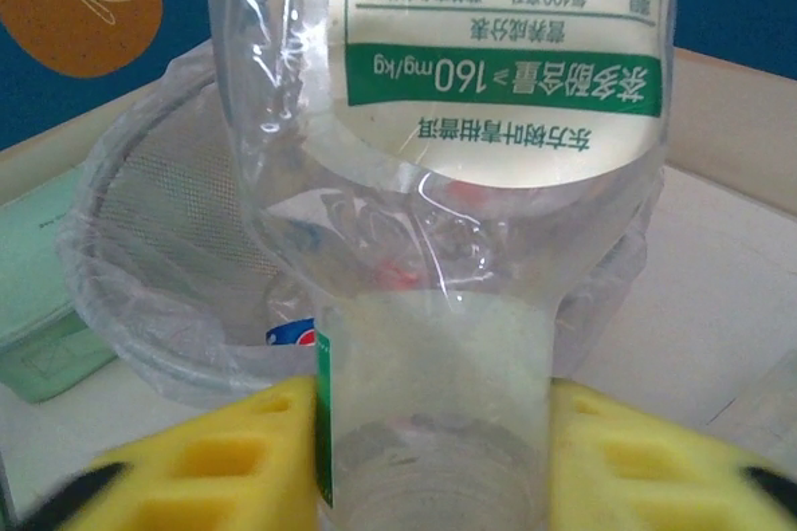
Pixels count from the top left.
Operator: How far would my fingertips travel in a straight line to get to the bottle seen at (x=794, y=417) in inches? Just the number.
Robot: 17.1
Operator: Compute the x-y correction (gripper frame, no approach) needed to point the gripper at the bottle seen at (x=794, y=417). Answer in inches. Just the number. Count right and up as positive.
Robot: (11.0, -9.6)
